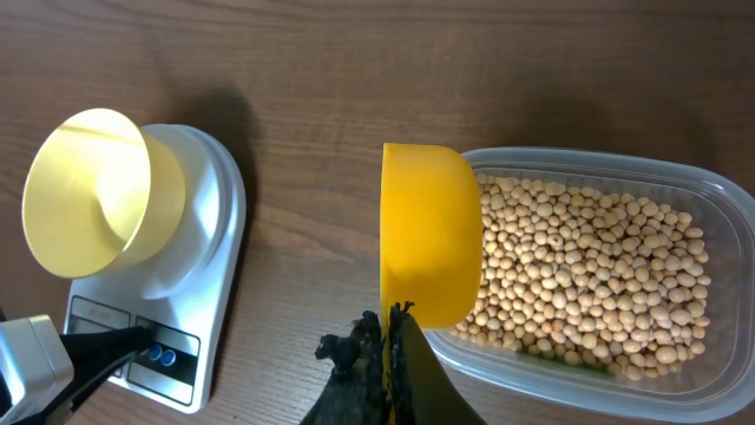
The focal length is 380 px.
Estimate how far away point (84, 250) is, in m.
0.288
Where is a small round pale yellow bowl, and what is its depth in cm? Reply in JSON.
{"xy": [106, 187], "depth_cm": 31.2}
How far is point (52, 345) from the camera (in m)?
0.202
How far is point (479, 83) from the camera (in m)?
0.281
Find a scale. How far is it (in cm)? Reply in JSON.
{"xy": [163, 294], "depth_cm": 29.8}
